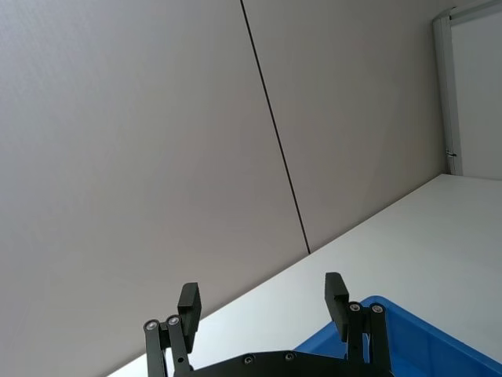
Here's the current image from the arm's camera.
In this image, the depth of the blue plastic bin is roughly 13 in.
